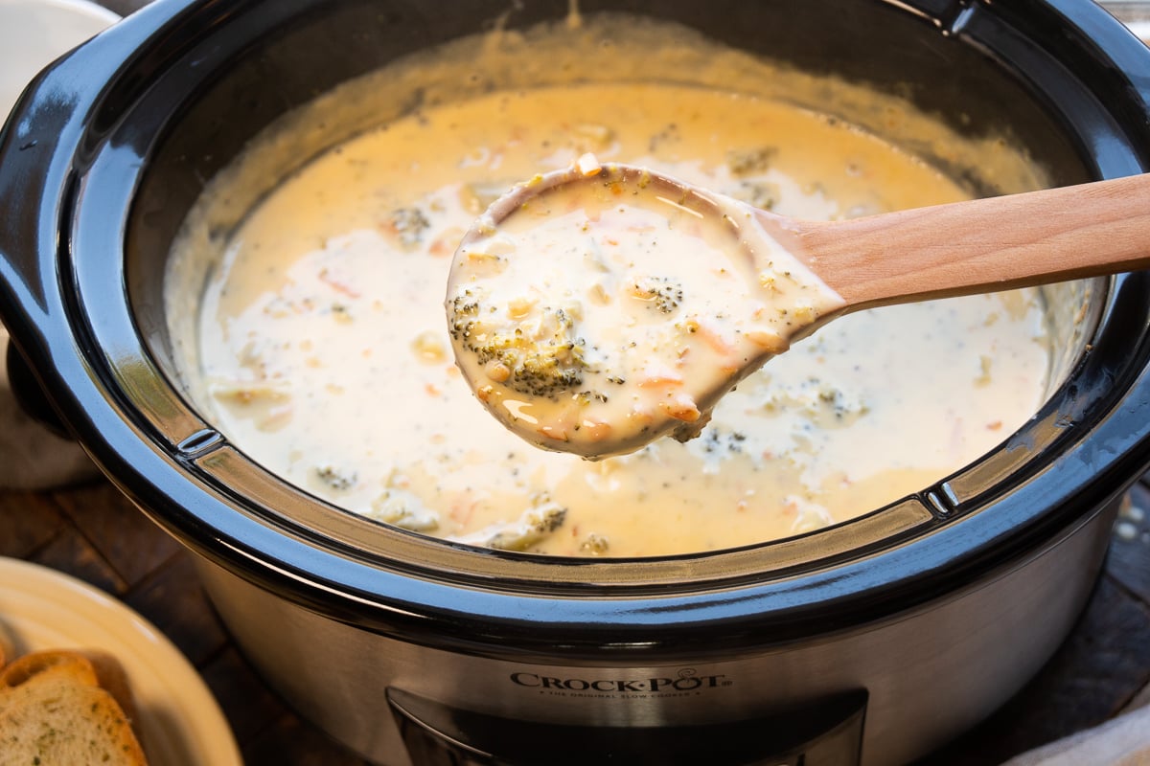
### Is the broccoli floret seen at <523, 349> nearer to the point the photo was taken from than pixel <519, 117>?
yes

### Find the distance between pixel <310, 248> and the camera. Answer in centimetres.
51.9 centimetres

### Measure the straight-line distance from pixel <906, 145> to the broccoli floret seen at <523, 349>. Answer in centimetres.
19.6 centimetres

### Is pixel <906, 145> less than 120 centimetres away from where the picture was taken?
yes

